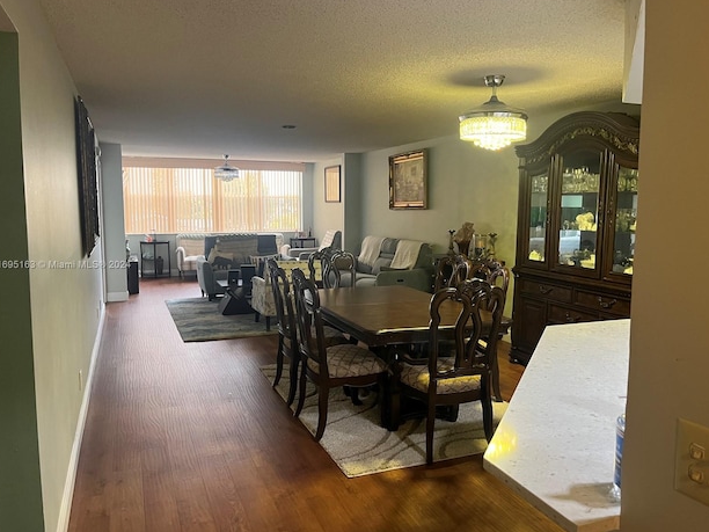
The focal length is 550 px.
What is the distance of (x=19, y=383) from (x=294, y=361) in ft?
6.85

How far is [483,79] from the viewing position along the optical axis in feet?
12.0

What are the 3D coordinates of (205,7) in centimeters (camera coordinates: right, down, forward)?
(-63, -110, 235)

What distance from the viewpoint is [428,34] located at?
269 centimetres

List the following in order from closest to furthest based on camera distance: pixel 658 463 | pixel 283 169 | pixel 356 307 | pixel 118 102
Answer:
pixel 658 463 < pixel 356 307 < pixel 118 102 < pixel 283 169

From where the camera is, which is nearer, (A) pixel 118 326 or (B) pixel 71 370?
(B) pixel 71 370

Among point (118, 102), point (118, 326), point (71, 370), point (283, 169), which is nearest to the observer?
point (71, 370)

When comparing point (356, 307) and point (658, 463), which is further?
point (356, 307)

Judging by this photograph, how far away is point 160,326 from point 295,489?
13.6 ft

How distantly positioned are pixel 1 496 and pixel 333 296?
109 inches

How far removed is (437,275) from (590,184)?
1351mm

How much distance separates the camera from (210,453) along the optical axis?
315 centimetres

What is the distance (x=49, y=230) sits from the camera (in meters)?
2.27

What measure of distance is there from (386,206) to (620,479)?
25.4ft

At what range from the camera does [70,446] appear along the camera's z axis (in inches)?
110

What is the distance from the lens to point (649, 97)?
0.84m

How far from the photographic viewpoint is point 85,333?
4.00 metres

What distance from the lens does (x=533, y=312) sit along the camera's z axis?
15.5 feet

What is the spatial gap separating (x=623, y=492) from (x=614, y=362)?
1.21 meters

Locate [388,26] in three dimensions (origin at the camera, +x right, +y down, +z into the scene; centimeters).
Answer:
(16, -112, 257)

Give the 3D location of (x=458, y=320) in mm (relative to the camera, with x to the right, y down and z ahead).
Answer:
(571, 300, 3043)

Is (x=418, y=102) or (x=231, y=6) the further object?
(x=418, y=102)

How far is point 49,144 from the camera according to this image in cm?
243
